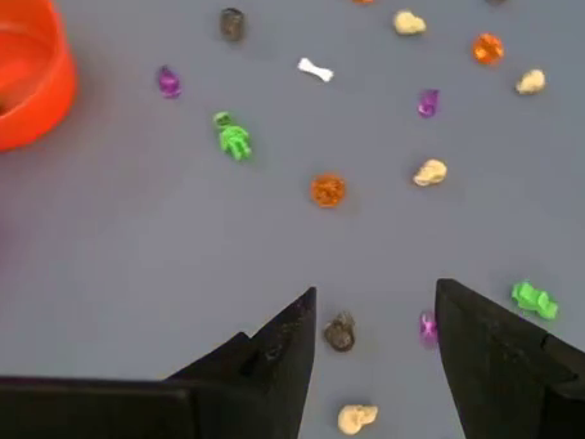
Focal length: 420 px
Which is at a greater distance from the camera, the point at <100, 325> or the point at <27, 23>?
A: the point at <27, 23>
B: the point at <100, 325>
A: the point at <27, 23>
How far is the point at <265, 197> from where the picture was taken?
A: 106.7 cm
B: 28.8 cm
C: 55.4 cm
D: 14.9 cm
B: 28.8 cm
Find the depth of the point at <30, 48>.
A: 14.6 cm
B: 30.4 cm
B: 30.4 cm
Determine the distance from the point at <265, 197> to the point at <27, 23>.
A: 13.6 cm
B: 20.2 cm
B: 20.2 cm
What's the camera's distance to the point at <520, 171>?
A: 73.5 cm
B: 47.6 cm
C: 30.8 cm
C: 30.8 cm
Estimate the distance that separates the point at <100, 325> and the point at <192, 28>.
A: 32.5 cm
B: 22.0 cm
B: 22.0 cm
